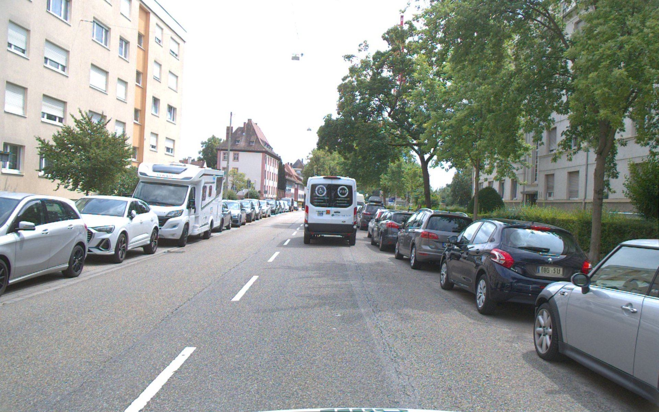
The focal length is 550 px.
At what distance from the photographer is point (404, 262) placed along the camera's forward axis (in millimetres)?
16176

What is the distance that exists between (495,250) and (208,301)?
4.57 metres

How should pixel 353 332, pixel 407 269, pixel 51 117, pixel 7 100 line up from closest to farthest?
pixel 353 332 → pixel 407 269 → pixel 7 100 → pixel 51 117

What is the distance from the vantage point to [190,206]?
63.1 feet

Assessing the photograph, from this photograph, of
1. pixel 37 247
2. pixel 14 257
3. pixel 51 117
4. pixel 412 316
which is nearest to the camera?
pixel 412 316

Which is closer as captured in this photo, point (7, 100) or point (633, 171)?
point (633, 171)

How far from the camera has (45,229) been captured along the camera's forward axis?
32.2ft

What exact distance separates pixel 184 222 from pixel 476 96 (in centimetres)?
1406

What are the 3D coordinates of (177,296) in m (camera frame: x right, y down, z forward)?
(-2.62, 1.48, 9.19)

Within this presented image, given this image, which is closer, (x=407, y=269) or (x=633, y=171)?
(x=407, y=269)

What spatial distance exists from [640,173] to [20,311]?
1799 cm

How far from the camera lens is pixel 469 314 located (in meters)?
8.40

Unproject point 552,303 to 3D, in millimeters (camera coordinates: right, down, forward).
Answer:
(2396, 1060, 6117)

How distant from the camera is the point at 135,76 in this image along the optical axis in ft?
134

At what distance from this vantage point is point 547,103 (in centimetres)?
1471

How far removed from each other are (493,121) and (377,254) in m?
5.61

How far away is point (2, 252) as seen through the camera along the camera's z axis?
846cm

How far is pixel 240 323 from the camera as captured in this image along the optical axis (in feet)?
23.3

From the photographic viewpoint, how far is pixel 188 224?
1952 cm

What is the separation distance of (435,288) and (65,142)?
2230 centimetres

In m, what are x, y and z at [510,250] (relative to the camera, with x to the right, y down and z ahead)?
(2.66, 0.69, 8.40)

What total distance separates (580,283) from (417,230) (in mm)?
9665

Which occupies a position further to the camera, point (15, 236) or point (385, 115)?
point (385, 115)
